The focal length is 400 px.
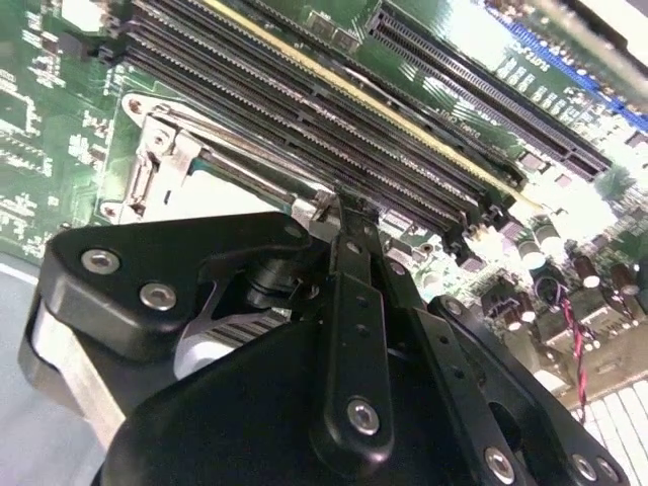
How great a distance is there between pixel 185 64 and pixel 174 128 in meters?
0.023

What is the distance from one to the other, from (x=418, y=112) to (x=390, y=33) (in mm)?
29

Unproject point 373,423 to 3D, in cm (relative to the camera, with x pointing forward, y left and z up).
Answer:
(6.2, -0.8, -2.8)

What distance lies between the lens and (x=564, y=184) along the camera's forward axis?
14.3 centimetres

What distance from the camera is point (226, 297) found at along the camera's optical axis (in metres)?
0.104

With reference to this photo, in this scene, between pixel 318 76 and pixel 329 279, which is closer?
pixel 329 279

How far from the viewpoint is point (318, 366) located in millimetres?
74

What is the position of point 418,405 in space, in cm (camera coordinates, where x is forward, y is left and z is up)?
(7.8, -1.9, -3.2)

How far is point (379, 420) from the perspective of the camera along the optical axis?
6.3 cm

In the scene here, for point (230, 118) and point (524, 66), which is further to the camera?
point (230, 118)

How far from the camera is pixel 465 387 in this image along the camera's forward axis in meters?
0.079

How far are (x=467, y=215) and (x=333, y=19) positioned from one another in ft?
0.268

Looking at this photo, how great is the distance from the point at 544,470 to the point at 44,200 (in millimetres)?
208

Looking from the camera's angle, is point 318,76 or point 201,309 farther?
point 318,76

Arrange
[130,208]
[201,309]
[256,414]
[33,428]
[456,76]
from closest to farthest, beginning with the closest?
[256,414]
[201,309]
[456,76]
[130,208]
[33,428]

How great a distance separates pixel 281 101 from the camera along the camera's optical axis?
0.444ft

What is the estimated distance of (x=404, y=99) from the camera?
132 millimetres

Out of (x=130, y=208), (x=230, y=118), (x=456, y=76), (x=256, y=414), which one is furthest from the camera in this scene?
(x=130, y=208)

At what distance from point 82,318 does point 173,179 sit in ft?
0.322

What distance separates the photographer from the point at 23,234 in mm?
196

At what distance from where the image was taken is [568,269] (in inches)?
6.59

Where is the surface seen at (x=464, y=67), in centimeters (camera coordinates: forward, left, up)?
(11.5, -4.1, 5.0)
